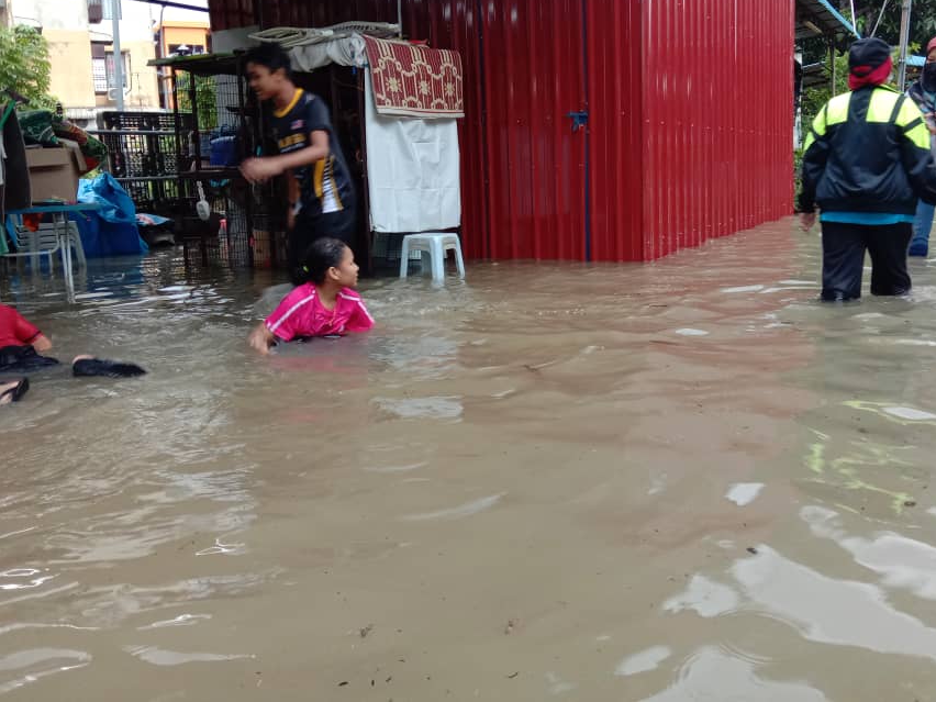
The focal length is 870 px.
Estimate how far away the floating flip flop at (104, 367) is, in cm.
451.2
